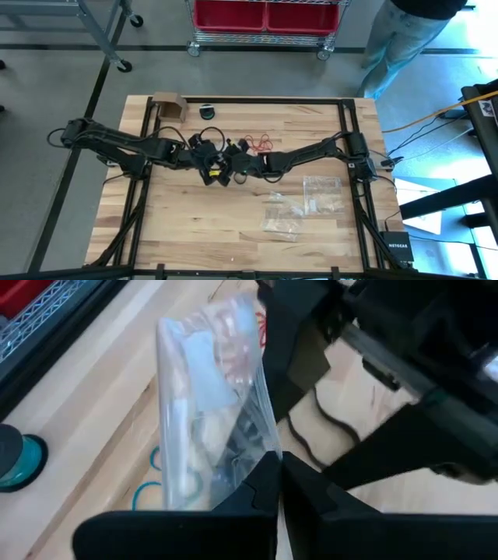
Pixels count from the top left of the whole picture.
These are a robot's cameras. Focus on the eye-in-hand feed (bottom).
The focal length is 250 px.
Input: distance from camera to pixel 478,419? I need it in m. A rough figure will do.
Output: It's about 0.08 metres away.
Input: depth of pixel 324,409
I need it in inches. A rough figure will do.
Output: Estimated at 11 inches.
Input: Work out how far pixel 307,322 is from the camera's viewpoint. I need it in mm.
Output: Its depth is about 102 millimetres.
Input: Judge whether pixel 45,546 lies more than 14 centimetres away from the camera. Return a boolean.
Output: True
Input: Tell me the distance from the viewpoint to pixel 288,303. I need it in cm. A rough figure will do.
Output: Close to 10 centimetres.
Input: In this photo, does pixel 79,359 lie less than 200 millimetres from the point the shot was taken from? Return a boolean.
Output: False
